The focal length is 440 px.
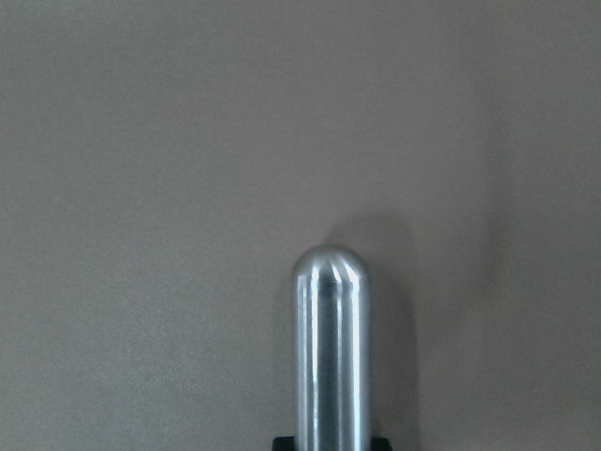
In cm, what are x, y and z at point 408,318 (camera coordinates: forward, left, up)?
(14.3, -3.5, -3.0)

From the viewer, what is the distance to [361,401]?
0.127m

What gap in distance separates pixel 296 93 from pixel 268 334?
83 mm

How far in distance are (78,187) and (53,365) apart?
7.9 cm

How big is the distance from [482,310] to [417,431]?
49 mm

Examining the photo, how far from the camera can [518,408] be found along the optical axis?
0.140 m

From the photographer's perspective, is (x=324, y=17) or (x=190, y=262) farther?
(x=190, y=262)

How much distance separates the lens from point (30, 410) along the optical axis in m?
0.193

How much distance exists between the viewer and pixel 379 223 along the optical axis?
139 millimetres

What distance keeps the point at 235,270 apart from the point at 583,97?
119 millimetres

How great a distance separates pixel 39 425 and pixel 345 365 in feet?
0.501

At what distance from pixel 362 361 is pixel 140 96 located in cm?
11.5

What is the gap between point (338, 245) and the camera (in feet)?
0.445

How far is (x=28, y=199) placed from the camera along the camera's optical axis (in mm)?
172

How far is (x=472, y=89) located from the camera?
0.411 ft

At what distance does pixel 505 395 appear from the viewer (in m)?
0.140

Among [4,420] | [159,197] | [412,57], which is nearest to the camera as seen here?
[412,57]

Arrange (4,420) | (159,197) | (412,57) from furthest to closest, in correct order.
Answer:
1. (4,420)
2. (159,197)
3. (412,57)

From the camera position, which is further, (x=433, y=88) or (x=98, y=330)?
(x=98, y=330)

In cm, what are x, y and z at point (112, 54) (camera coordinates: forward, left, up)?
(15.1, 6.5, 6.0)

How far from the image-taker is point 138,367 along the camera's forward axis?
0.570 ft

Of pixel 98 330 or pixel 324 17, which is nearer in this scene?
pixel 324 17

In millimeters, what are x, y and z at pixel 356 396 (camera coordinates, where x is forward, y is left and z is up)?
(127, -16, -49)
